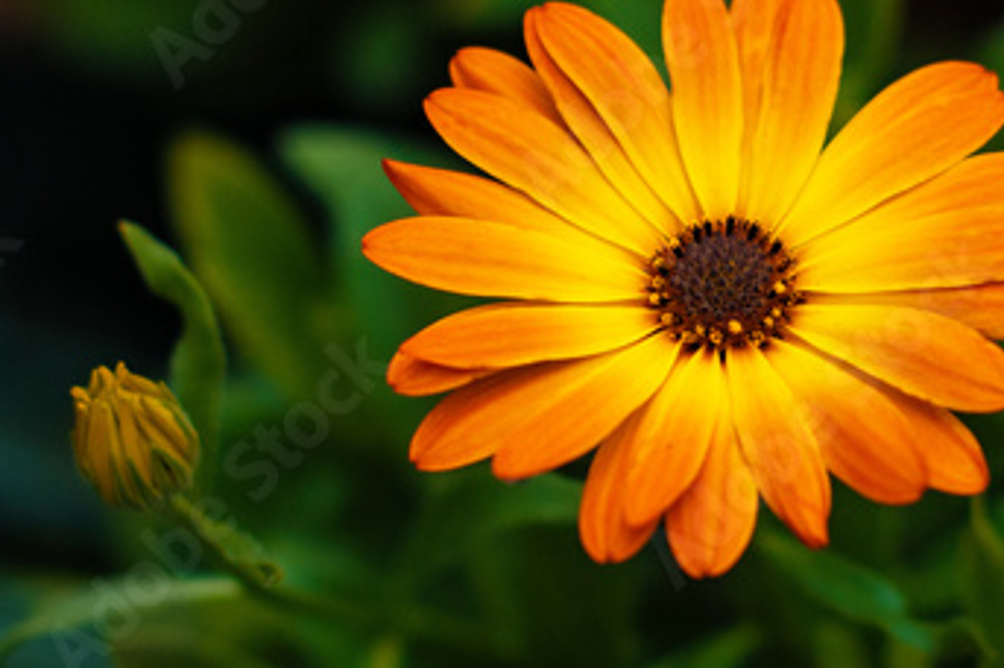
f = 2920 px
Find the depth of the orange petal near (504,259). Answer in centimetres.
24.3
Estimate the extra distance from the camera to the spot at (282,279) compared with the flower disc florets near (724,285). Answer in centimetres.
11.3
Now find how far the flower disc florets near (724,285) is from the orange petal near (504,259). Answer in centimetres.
2.1
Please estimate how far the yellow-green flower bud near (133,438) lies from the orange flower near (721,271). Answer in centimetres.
5.2
